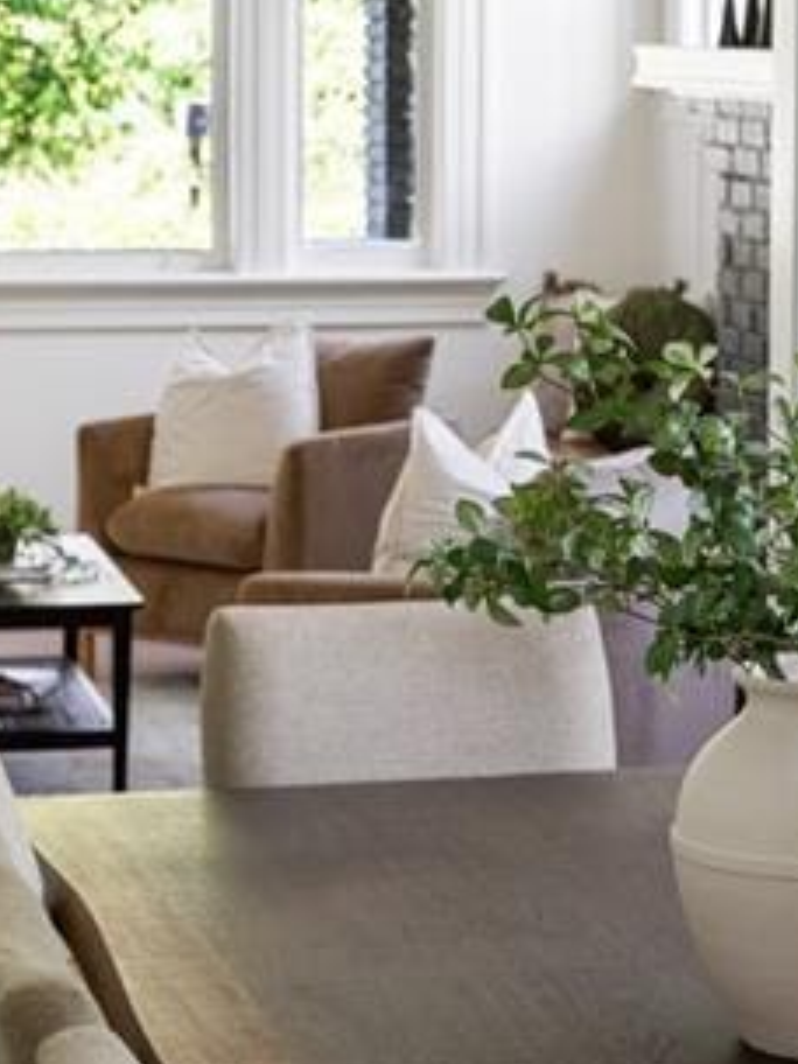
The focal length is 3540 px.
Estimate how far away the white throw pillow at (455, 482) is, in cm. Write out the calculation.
Edge pixels: (373, 552), (543, 416)
True span ≈ 37.3 cm
Span in pixels = √((543 − 373)² + (552 − 416)²) = 218 px
Distance from the camera = focal length × true span ÷ span in pixels = 3540 × 37.3 ÷ 218 = 605.7 cm
